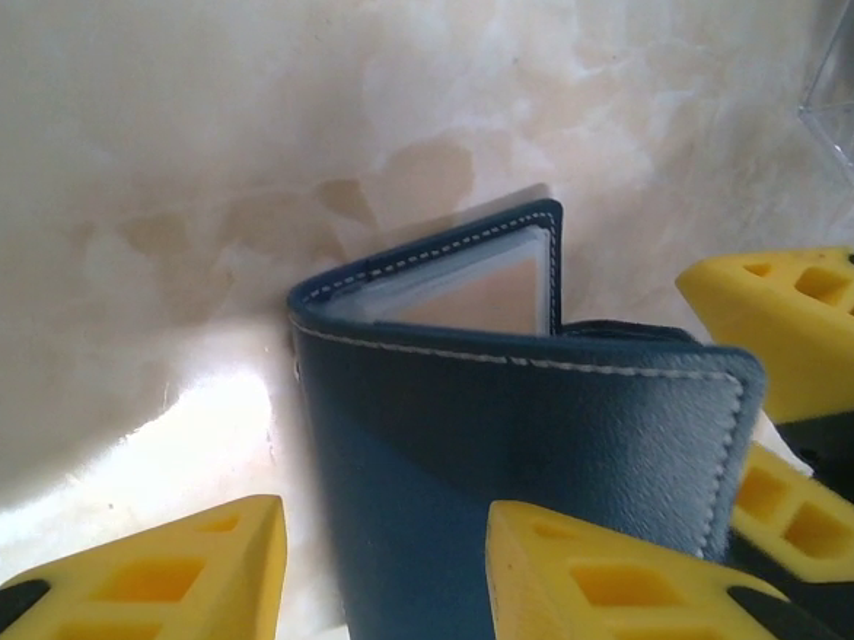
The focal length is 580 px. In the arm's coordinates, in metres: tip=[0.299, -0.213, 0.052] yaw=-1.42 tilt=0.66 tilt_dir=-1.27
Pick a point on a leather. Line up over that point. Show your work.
Leather: at (614, 424)
Where the gripper would land: (278, 427)
Error right in the picture ≈ 0.031 m
Error up in the picture ≈ 0.017 m
Picture right, in the arm's axes = (cos(yaw), sin(yaw)) = (cos(-1.42), sin(-1.42)) = (0.150, -0.989)
Picture up, in the arm's axes = (-sin(yaw), cos(yaw)) = (0.989, 0.150)
Move = error right × picture right + error up × picture up = 0.031 × (0.150, -0.989) + 0.017 × (0.989, 0.150) = (0.021, -0.028) m
Goal = tip + move = (0.299, -0.213) + (0.021, -0.028) = (0.320, -0.241) m
Length of the move = √(0.021² + (-0.028)²) = 0.035 m
Lined up before moving (within 0.02 m)? 0.035 ≥ 0.02, so no
